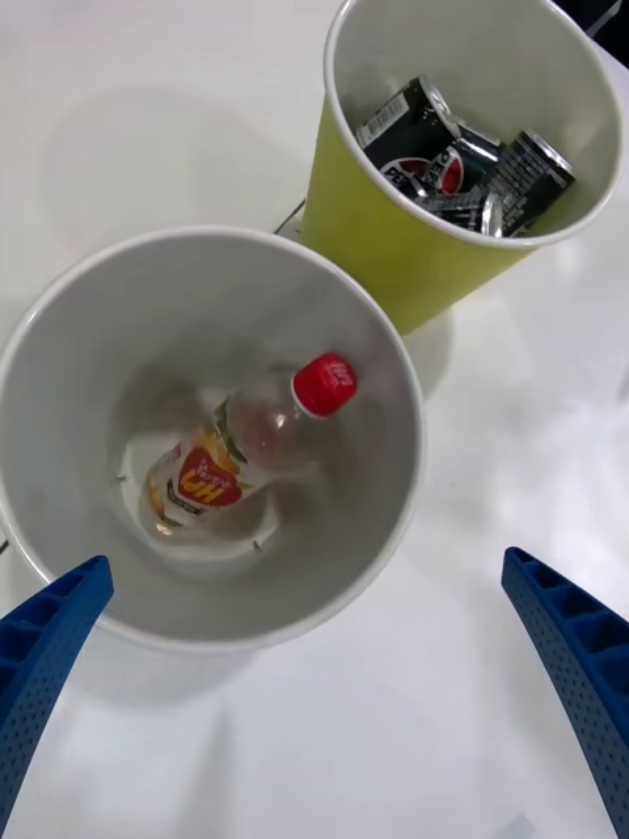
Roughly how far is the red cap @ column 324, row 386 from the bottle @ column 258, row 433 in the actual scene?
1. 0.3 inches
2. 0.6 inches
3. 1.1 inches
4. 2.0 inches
4. 2.0 inches
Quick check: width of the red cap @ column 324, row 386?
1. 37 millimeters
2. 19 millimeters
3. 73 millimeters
1. 37 millimeters
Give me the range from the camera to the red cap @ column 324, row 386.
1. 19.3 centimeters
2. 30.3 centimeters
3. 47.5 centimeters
2. 30.3 centimeters
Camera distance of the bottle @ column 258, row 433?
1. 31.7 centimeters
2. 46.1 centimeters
1. 31.7 centimeters
